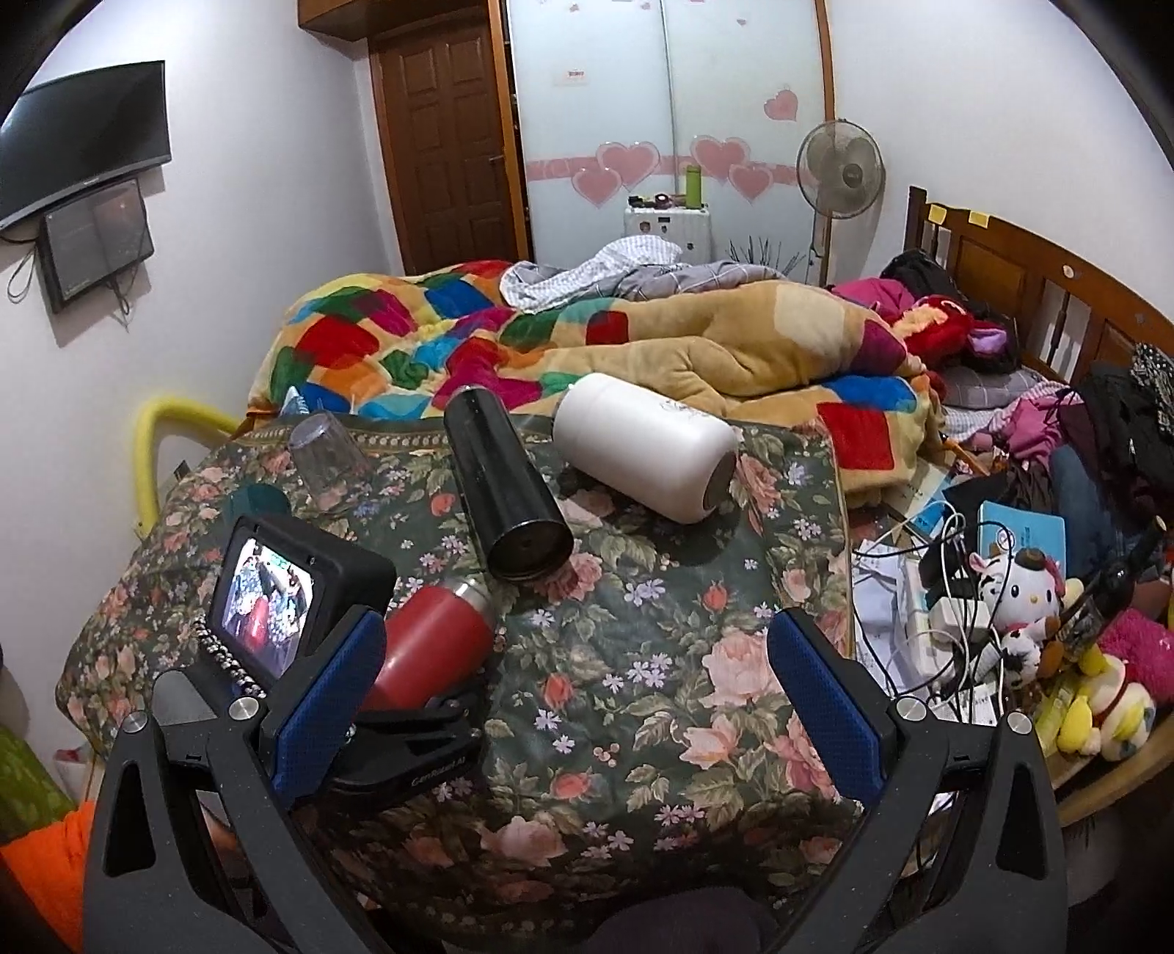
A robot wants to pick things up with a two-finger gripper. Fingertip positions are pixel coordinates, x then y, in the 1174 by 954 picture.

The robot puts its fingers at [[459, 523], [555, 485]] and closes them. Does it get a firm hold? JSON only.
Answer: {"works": true}

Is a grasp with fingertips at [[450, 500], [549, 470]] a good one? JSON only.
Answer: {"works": true}

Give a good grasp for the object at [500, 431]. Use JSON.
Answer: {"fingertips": [[450, 484], [538, 454]]}

